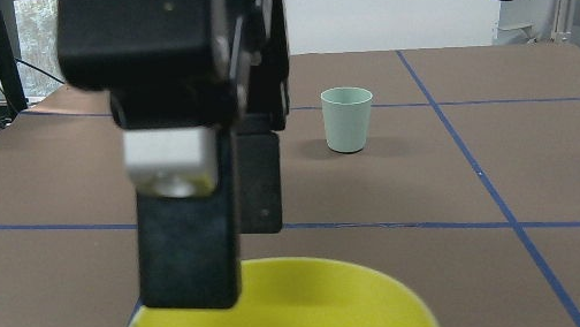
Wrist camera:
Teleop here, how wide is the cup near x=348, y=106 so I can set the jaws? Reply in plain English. 2.6 in wide.
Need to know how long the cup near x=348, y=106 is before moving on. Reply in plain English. close to 4.0 in
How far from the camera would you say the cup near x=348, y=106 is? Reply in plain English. Somewhere near 30.6 in.
